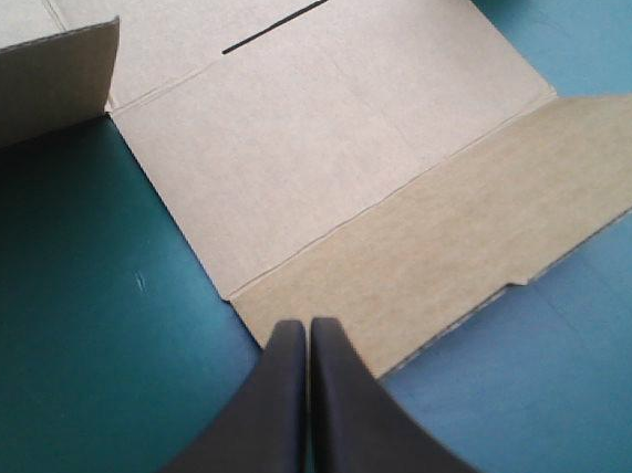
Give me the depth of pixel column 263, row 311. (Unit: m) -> The camera is 0.202 m from pixel column 263, row 311.
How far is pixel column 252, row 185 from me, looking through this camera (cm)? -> Pixel column 252, row 185 sits about 22.3 cm away.
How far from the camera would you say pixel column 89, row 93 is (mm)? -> That's 209 mm.
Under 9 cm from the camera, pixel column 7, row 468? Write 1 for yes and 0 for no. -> 0
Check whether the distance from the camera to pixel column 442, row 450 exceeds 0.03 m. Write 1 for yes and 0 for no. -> 1
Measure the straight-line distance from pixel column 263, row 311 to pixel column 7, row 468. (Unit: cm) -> The distance is about 9.8 cm.
